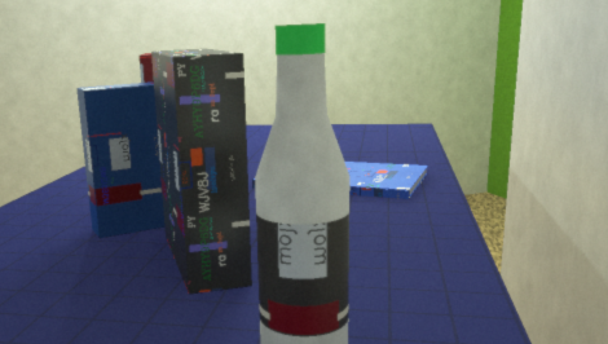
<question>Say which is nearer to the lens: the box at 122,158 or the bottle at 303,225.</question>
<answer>the bottle</answer>
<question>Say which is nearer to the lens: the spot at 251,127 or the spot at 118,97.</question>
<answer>the spot at 118,97</answer>
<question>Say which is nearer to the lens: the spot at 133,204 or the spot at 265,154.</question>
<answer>the spot at 265,154</answer>
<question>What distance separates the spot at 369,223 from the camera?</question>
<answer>766 mm</answer>
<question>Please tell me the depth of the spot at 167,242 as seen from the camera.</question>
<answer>701 mm</answer>
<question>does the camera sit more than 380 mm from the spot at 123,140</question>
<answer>yes</answer>
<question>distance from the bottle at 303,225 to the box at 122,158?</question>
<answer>394 mm</answer>
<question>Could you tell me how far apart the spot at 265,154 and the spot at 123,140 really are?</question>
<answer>366 mm</answer>
